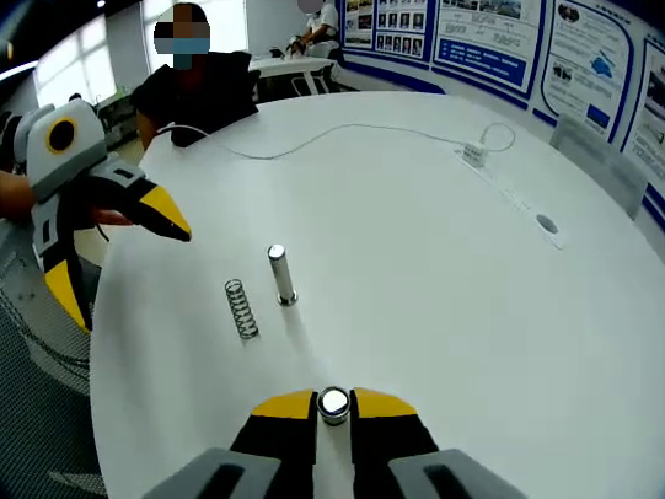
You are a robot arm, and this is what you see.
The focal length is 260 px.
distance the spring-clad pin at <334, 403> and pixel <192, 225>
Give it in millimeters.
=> 261 millimeters.
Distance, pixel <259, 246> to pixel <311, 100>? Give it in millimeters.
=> 578 millimeters.
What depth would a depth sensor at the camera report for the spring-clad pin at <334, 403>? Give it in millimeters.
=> 108 millimeters.
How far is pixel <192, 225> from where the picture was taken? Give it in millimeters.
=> 278 millimeters.
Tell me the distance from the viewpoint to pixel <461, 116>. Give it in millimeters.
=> 625 millimeters.
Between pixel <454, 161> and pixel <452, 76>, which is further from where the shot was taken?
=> Pixel <452, 76>.
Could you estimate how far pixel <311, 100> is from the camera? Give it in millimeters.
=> 647 millimeters.
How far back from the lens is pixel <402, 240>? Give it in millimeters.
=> 257 millimeters.
